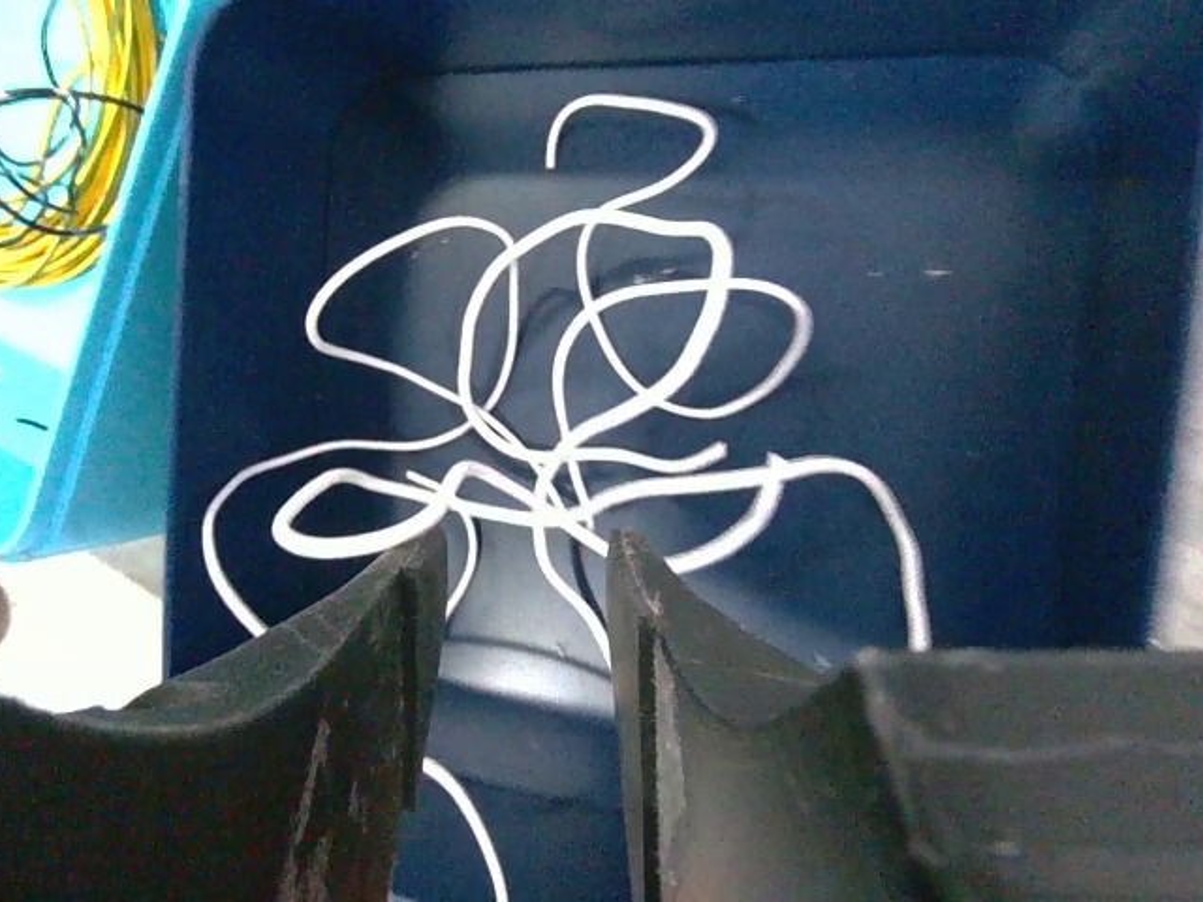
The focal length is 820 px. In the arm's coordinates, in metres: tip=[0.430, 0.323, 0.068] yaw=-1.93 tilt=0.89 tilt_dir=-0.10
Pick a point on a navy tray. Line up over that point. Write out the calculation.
Navy tray: at (955, 173)
Spot straight below the gripper: (603, 519)
Gap right in the image ≈ 0.079 m
Gap up in the image ≈ 0.078 m
Image right, in the arm's axes = (cos(yaw), sin(yaw)) = (cos(-1.93), sin(-1.93)) = (-0.352, -0.936)
Image up, in the arm's axes = (-sin(yaw), cos(yaw)) = (0.936, -0.352)
Move = gap right × image right + gap up × image up = 0.079 × (-0.352, -0.936) + 0.078 × (0.936, -0.352) = (0.045, -0.101) m
Goal = tip + move = (0.430, 0.323) + (0.045, -0.101) = (0.475, 0.222) m
Length of the move = √(0.045² + (-0.101)²) = 0.111 m
Already lined up (within 0.02 m)? 0.111 ≥ 0.02, so no
